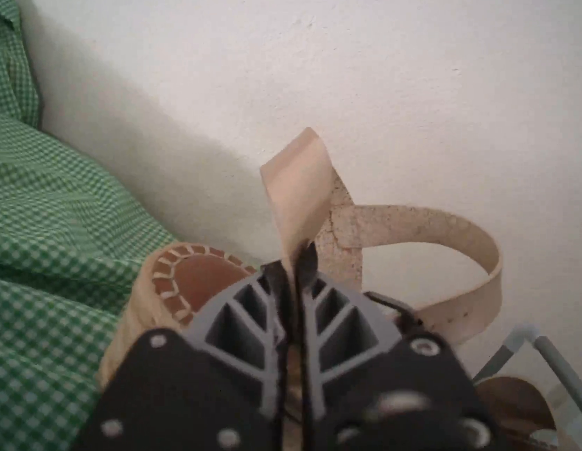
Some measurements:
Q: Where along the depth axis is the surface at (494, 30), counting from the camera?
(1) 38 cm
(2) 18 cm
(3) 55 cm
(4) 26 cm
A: (4) 26 cm
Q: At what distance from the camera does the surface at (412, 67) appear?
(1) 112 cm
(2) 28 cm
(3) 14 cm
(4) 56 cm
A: (2) 28 cm
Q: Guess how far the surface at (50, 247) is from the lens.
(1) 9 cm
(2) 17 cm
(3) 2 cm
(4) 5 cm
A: (2) 17 cm
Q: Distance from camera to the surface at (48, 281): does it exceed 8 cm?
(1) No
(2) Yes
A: (2) Yes
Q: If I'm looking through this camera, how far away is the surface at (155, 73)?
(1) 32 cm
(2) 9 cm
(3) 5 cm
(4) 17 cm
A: (1) 32 cm
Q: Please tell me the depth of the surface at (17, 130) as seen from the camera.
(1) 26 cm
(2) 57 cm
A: (1) 26 cm
